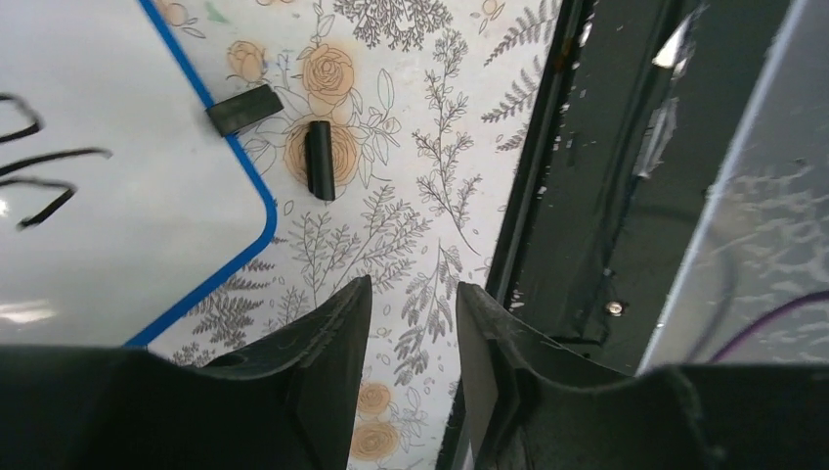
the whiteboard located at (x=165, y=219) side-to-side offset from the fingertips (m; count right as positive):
-0.099
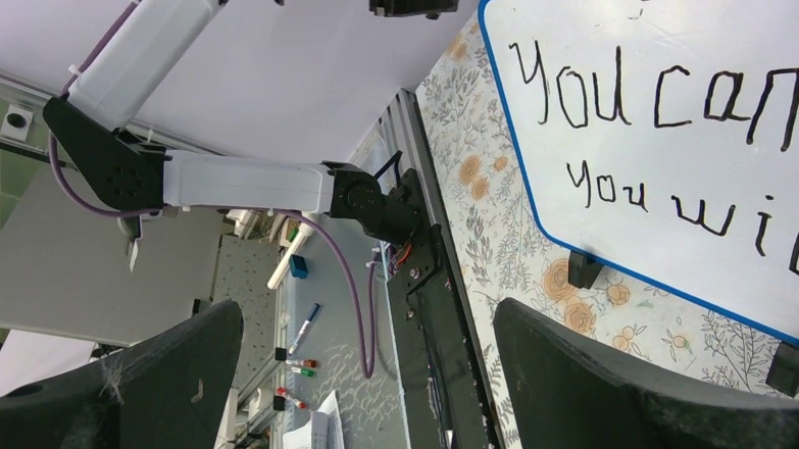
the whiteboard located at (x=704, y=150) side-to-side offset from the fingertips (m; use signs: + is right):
+0.171
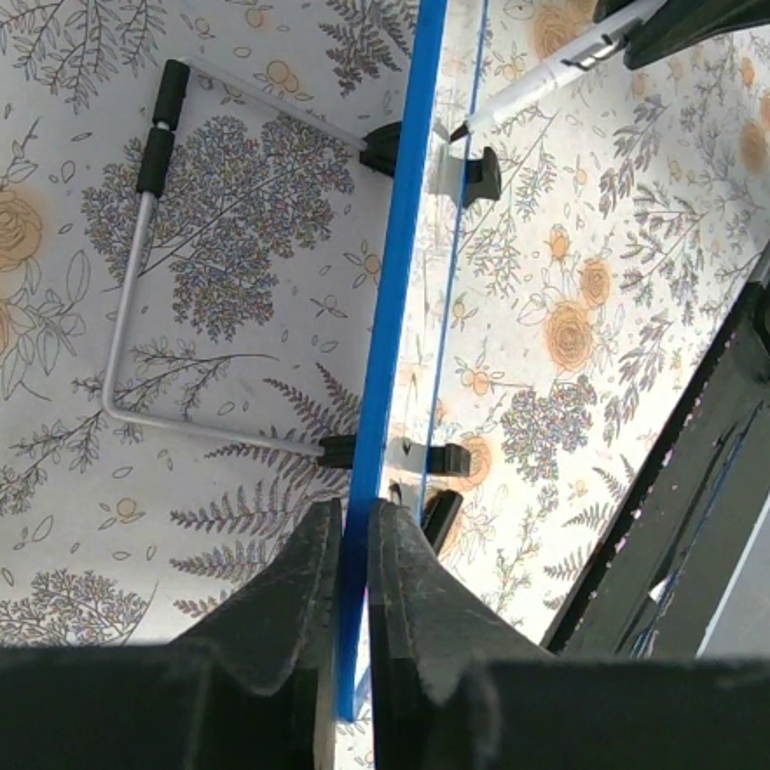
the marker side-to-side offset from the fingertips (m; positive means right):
+0.069
